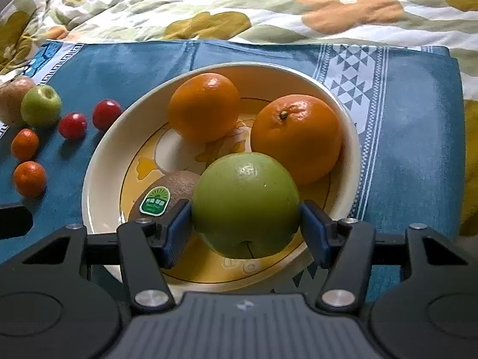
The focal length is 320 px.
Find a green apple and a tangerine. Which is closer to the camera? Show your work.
Green apple: pixel (245, 200), depth ≈ 12.3 cm
Tangerine: pixel (297, 129), depth ≈ 18.7 cm
Depths: 12.3 < 18.7
Closer to the camera: green apple
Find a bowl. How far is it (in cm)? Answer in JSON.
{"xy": [138, 148], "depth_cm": 27.0}
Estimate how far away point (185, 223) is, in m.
0.122
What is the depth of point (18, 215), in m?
0.129
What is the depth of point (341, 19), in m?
0.688
